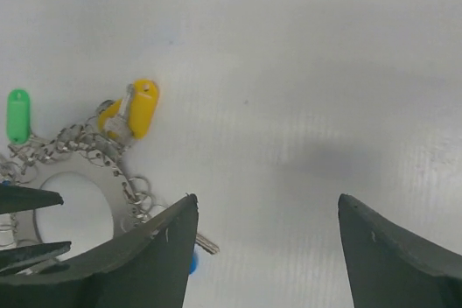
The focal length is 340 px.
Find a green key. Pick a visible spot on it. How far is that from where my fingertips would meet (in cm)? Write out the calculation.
Where the fingertips would meet: pixel (267, 203), depth ~ 14.9 cm
Green key: pixel (17, 101), depth ~ 29.9 cm
Forward = object depth - fingertip depth = 29.9 - 14.9 = 15.0 cm
Right of the fingertips ~ -22.3 cm
Down from the fingertips ~ -7.3 cm
Straight-line distance = sqrt(forward**2 + right**2 + down**2) = sqrt(15.0**2 + (-22.3)**2 + (-7.3)**2) = 27.8 cm
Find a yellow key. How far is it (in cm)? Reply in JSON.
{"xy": [143, 105], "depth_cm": 26.7}
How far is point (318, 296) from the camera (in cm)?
24.7
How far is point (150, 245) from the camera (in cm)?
9.1
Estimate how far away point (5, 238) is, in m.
0.315
